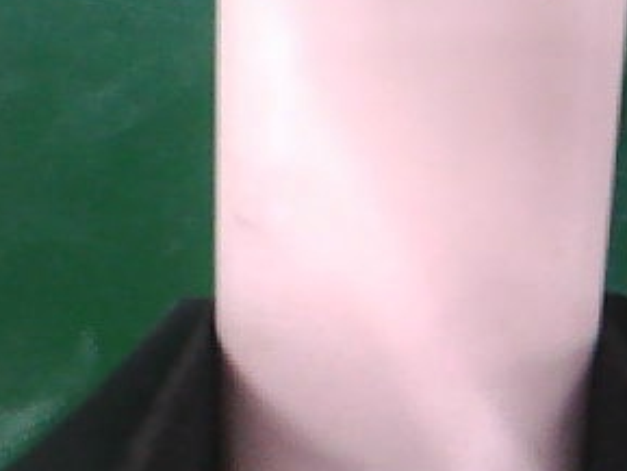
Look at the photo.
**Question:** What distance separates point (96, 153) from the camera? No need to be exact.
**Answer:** 23 cm

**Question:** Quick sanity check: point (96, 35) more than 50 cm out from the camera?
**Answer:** no

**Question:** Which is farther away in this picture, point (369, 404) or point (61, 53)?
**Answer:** point (61, 53)

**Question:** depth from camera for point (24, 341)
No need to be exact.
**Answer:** 24 cm

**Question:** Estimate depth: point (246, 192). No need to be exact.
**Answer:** 11 cm

